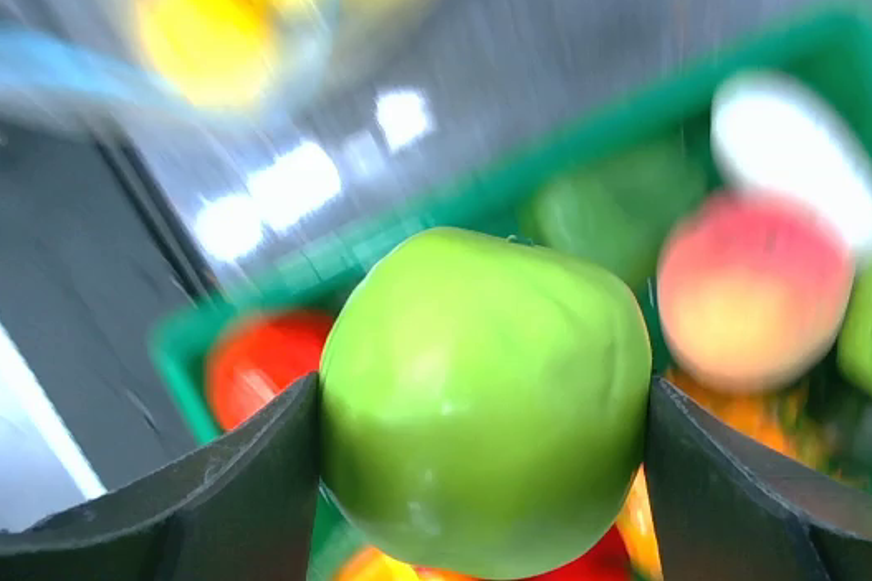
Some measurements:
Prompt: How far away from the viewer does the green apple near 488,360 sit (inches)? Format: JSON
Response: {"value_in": 4.8}

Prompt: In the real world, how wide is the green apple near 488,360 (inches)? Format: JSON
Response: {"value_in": 2.7}

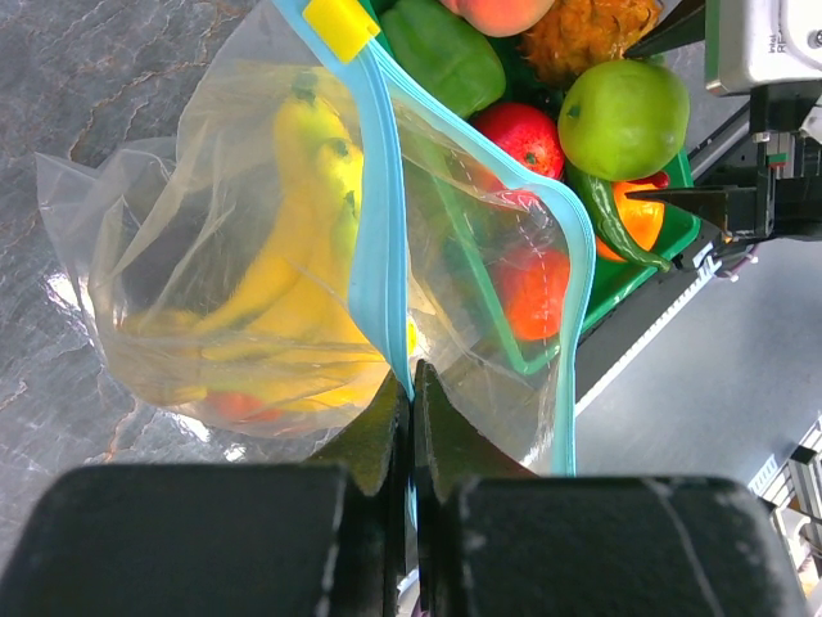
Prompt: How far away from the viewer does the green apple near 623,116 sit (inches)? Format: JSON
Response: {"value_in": 12.0}

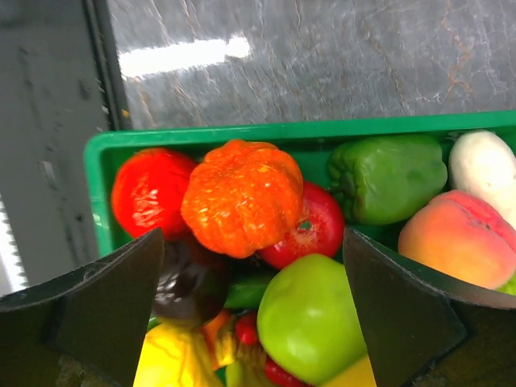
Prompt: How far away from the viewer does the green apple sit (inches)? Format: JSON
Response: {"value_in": 6.8}

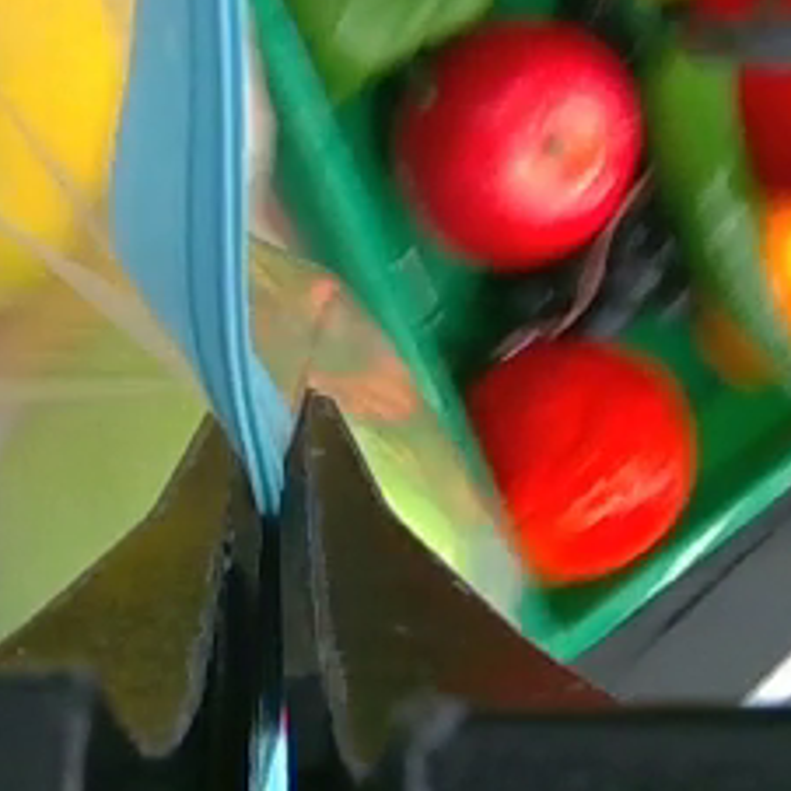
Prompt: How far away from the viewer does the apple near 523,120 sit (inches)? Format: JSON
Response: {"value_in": 16.4}

